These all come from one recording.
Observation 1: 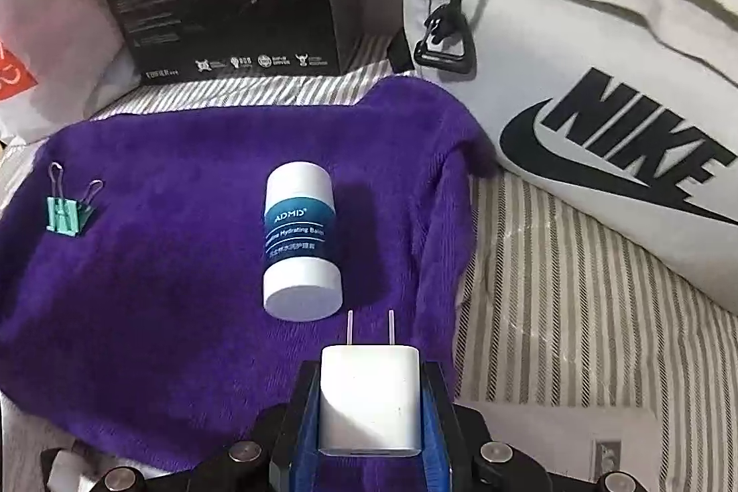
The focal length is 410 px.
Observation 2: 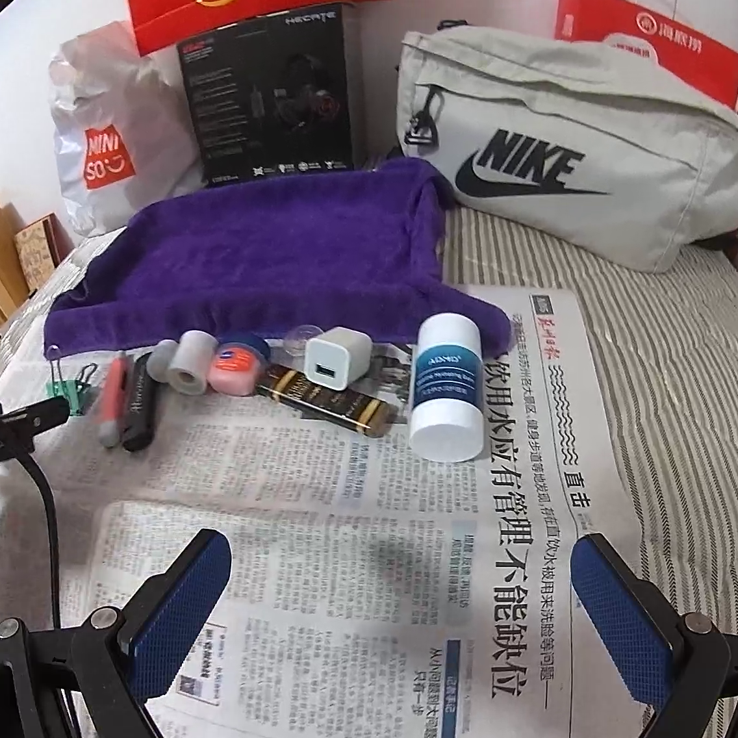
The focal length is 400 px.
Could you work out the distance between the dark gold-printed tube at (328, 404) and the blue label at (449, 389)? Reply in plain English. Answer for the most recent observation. Around 2.7 inches.
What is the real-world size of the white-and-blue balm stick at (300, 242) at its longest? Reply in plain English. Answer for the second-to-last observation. Around 3.2 inches, longest side.
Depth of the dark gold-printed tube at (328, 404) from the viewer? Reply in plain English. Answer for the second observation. 8.4 inches.
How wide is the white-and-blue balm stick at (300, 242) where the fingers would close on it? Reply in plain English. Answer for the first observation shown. Something like 1.3 inches.
